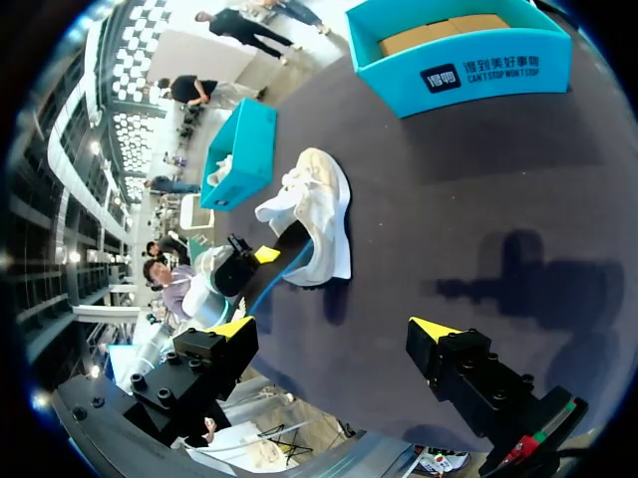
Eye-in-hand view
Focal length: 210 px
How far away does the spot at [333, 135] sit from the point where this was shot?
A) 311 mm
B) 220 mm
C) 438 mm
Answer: C
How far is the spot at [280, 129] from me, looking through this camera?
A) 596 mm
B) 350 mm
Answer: A
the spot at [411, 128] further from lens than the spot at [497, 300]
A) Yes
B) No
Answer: A
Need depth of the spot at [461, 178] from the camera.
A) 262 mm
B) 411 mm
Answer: A
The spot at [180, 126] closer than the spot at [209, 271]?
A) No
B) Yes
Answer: A
